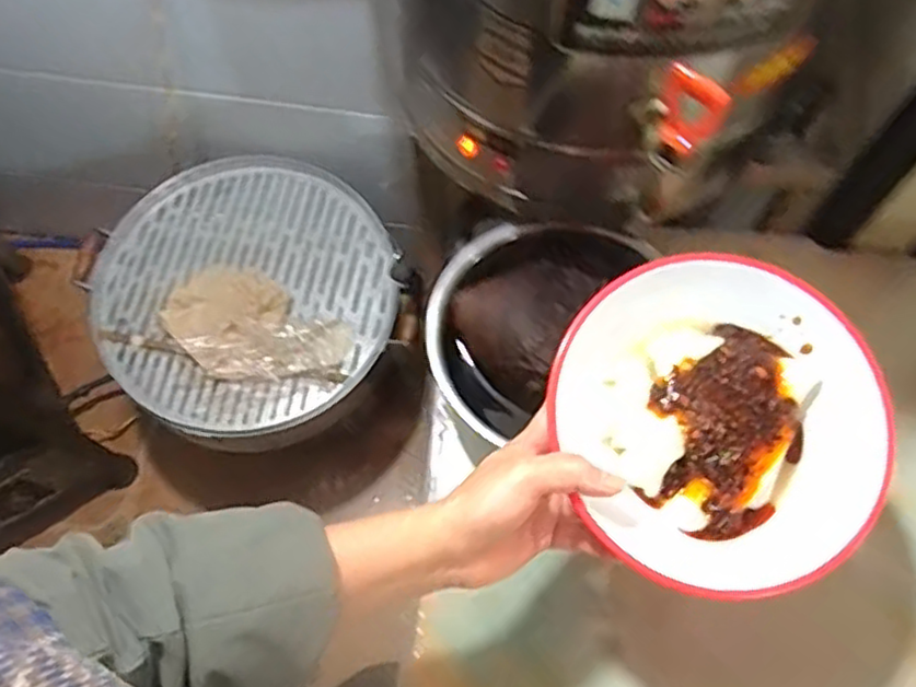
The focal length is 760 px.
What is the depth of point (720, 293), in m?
0.436
